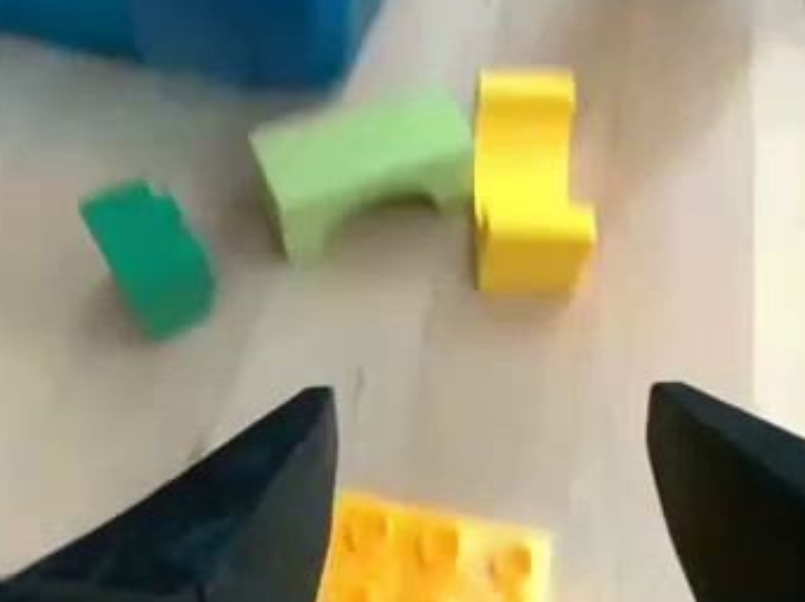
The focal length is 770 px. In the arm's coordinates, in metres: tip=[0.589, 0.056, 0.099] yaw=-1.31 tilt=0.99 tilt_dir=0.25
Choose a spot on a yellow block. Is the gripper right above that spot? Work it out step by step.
Yellow block: pixel (435, 574)
Spot straight below the gripper: (459, 571)
Error right in the image ≈ -0.004 m
Error up in the image ≈ -0.001 m
Image right, in the arm's axes = (cos(yaw), sin(yaw)) = (cos(-1.31), sin(-1.31)) = (0.258, -0.966)
Image up, in the arm's axes = (-sin(yaw), cos(yaw)) = (0.966, 0.258)
Move = error right × image right + error up × image up = -0.004 × (0.258, -0.966) + (-0.001) × (0.966, 0.258) = (-0.002, 0.004) m
Goal = tip + move = (0.589, 0.056) + (-0.002, 0.004) = (0.587, 0.060) m
Length of the move = √((-0.002)² + 0.004²) = 0.004 m
Lined up (within 0.02 m)? 0.004 < 0.02, so yes
